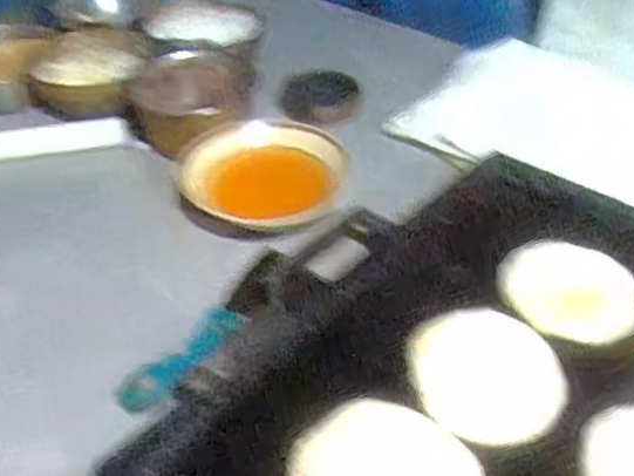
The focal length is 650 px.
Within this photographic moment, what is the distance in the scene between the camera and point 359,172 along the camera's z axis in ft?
2.207

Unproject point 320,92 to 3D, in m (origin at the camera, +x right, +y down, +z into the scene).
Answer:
(0.004, -0.172, 0.772)

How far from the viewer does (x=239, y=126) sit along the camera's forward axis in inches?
26.38

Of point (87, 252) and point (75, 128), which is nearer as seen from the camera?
point (87, 252)

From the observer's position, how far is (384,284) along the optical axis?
0.542 m

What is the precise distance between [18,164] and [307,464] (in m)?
0.465

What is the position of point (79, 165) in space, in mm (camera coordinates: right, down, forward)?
(-252, -76, 687)

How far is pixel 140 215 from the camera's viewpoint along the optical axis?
0.635m

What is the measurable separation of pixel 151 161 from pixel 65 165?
94 millimetres

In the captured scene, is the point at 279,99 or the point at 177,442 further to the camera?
the point at 279,99

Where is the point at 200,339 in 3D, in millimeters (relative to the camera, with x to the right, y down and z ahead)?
(-90, 78, 504)

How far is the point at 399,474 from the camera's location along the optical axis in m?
0.433

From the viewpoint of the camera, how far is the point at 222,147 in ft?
2.166

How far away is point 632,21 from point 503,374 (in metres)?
0.503

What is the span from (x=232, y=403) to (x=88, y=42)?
54.3 centimetres

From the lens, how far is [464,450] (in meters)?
0.455

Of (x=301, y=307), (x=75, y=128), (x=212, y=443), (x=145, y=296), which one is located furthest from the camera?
(x=75, y=128)

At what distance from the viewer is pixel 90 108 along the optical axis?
71.8 cm

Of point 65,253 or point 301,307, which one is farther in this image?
point 65,253

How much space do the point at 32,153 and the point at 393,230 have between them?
39.5 cm

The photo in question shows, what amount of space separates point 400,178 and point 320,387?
1.019 ft

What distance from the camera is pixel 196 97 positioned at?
772mm

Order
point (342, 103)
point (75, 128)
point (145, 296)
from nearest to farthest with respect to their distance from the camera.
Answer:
point (145, 296)
point (75, 128)
point (342, 103)
